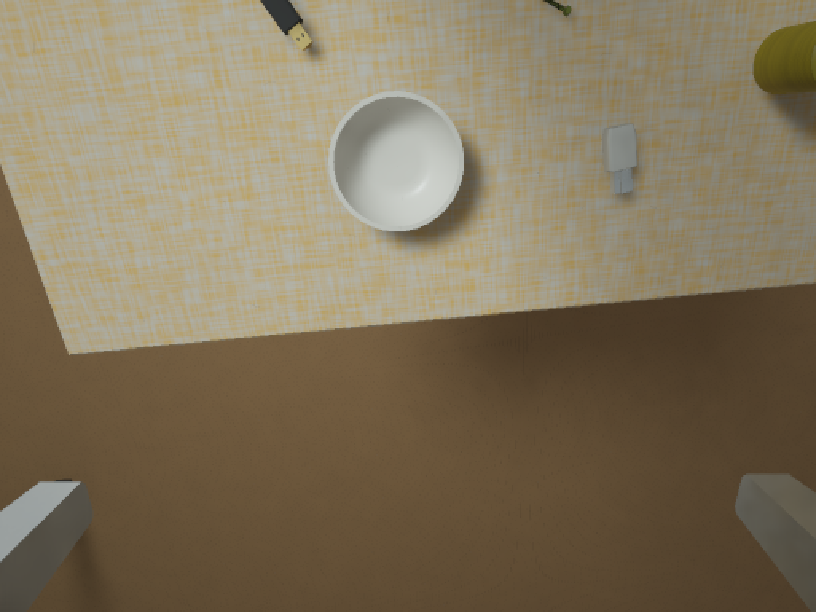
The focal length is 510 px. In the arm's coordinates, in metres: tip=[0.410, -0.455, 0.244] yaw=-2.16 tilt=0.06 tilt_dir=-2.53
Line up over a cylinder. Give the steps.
Cylinder: at (788, 61)
Where the gripper would land: (388, 207)
Error right in the picture ≈ 0.230 m
Error up in the picture ≈ 0.081 m
Picture right, in the arm's axes = (cos(yaw), sin(yaw)) = (cos(-2.16), sin(-2.16)) = (-0.556, -0.831)
Picture up, in the arm's axes = (-sin(yaw), cos(yaw)) = (0.831, -0.556)
Move = error right × picture right + error up × picture up = 0.230 × (-0.556, -0.831) + 0.081 × (0.831, -0.556) = (-0.061, -0.236) m
Target = tip + move = (0.410, -0.455) + (-0.061, -0.236) = (0.349, -0.691) m
Distance to move = √((-0.061)² + (-0.236)²) = 0.244 m
Lined up already (within 0.02 m)? 0.244 ≥ 0.02, so no
